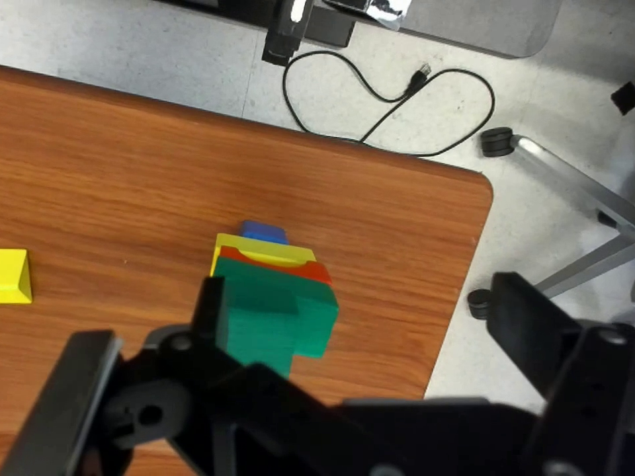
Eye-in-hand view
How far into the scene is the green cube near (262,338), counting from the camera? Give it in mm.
Approximately 202 mm
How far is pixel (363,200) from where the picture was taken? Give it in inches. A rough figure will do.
Approximately 14 in
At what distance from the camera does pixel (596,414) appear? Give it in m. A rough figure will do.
Approximately 0.09 m
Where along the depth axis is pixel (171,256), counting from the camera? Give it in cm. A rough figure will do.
Approximately 34 cm
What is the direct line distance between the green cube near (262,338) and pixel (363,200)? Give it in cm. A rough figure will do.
Approximately 18 cm
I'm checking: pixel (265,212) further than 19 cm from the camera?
Yes
